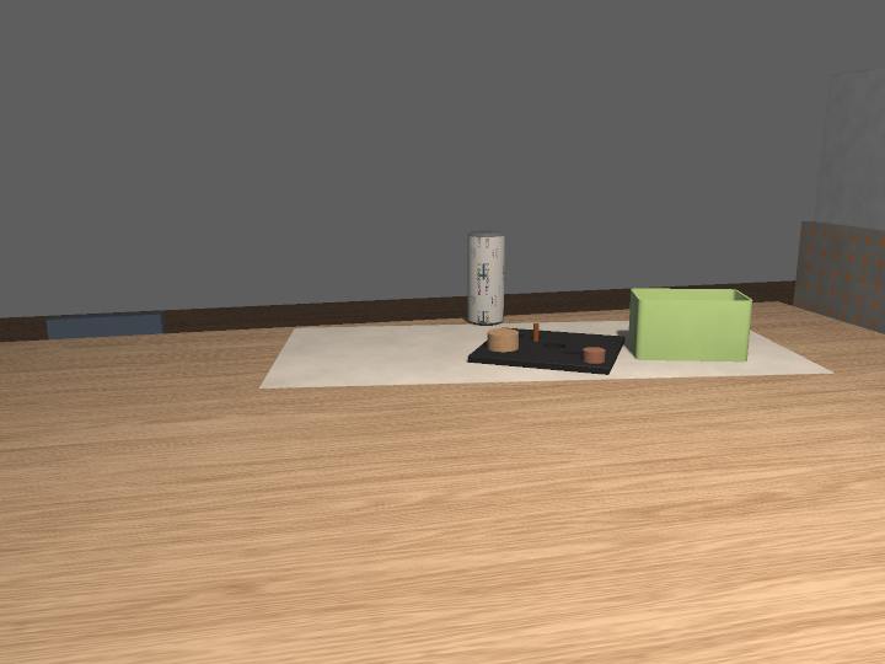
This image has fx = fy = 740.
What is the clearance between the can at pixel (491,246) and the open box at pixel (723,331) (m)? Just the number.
0.20
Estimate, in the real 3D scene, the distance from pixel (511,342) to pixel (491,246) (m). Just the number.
0.19
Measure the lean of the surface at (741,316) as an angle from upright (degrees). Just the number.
0
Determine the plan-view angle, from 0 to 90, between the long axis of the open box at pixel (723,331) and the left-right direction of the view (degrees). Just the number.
6
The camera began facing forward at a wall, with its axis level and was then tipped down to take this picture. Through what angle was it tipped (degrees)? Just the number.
14
